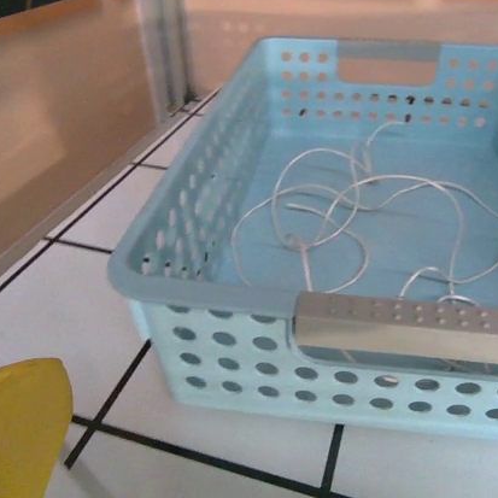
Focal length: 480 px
What depth does the camera see the pale blue basket at <494, 127> at? Report lengths in centimetres. Return JSON.
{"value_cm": 38.6}
Could you work out how far sideways the hand must move to line up with the pale blue basket at <494, 127>? Report lengths in centimetres. Return JSON. Use signs: + is left.
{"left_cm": -15.7}
